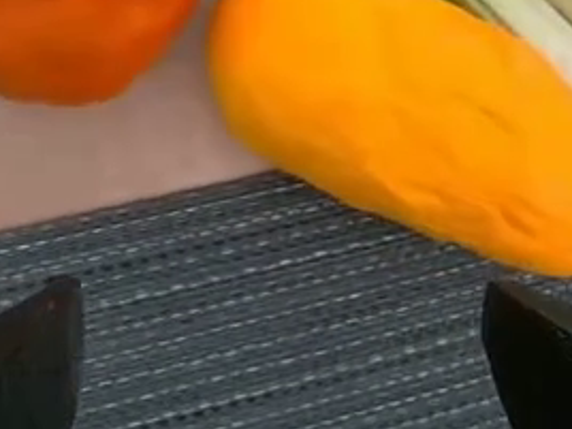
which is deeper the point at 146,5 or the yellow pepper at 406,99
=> yellow pepper at 406,99
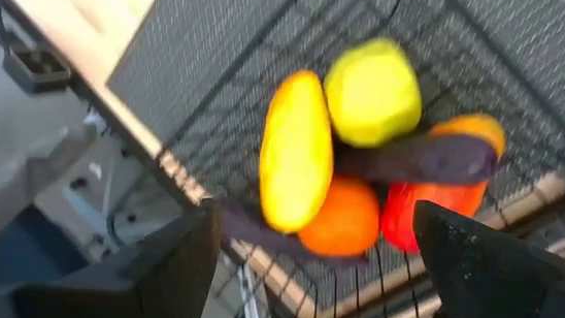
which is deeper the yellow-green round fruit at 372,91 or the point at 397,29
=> point at 397,29
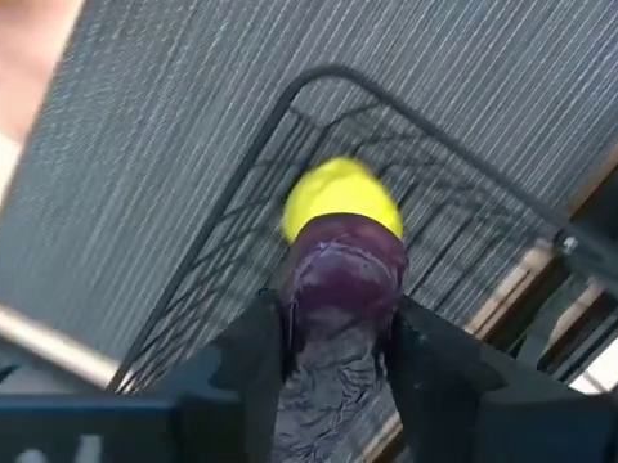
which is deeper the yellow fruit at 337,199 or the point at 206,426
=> yellow fruit at 337,199
